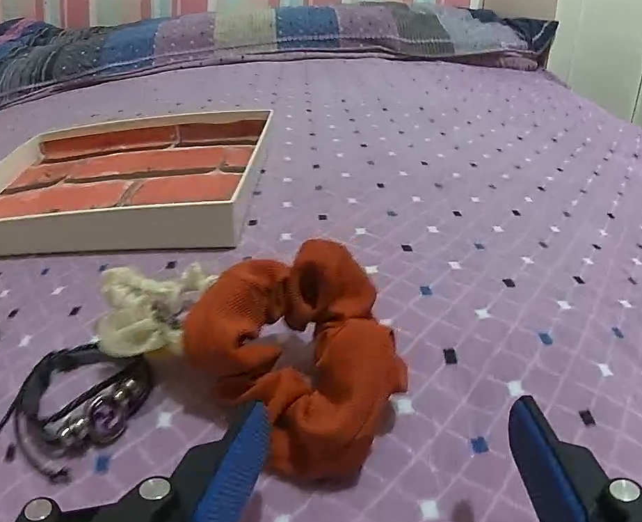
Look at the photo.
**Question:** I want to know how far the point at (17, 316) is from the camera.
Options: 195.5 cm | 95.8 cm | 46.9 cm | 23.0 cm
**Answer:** 23.0 cm

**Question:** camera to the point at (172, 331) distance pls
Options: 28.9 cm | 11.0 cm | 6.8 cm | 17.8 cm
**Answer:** 17.8 cm

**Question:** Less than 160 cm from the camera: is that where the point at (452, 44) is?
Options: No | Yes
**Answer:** Yes

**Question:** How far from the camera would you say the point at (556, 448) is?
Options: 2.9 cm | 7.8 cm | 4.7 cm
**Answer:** 7.8 cm

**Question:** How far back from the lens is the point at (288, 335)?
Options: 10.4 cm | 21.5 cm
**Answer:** 21.5 cm

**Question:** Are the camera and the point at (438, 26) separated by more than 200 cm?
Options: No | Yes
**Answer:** No

